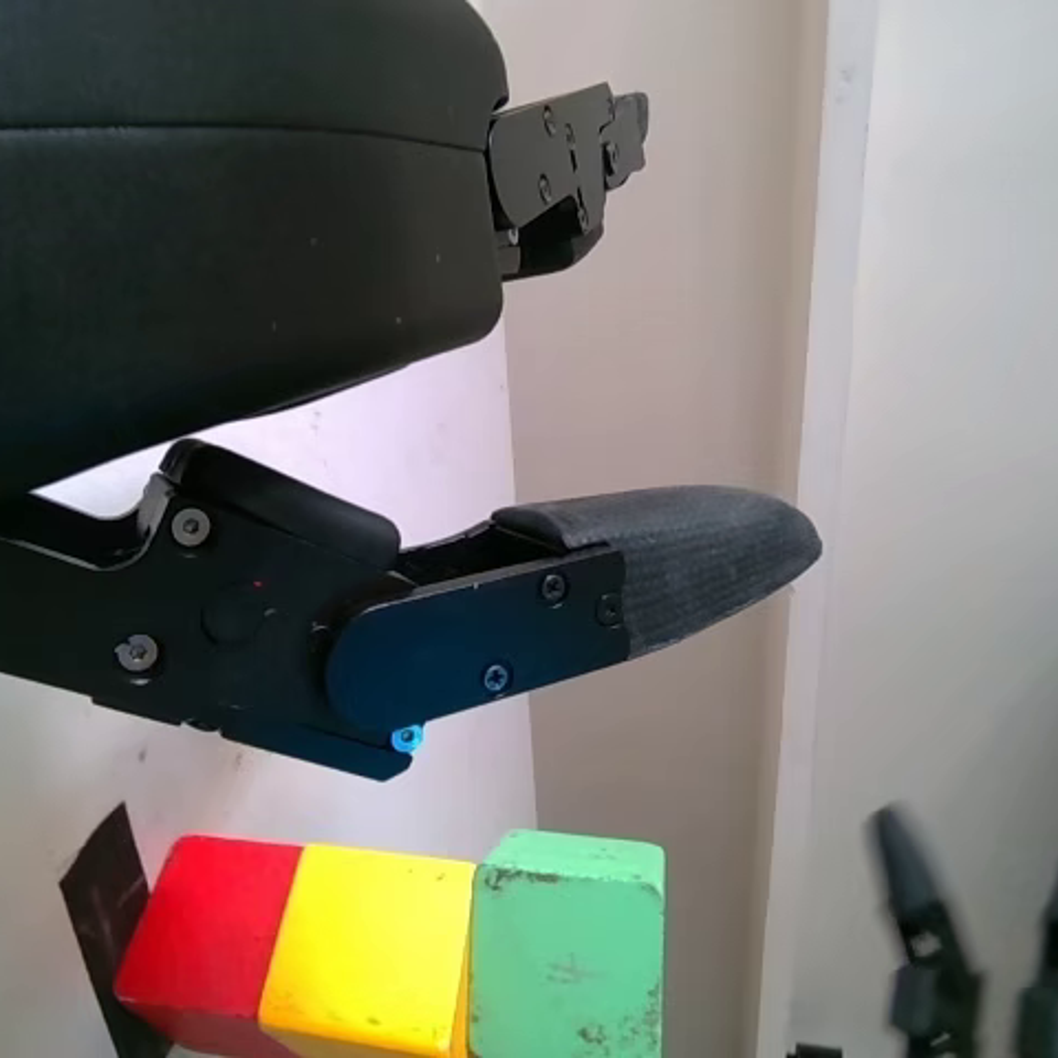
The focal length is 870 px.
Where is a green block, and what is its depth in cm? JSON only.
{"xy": [569, 909], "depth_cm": 21.4}
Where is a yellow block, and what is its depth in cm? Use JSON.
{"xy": [369, 970], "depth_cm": 21.6}
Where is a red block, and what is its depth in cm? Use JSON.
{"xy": [197, 959], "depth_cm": 22.8}
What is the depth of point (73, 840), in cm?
21.3
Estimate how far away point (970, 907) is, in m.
1.118
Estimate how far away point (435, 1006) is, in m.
0.207
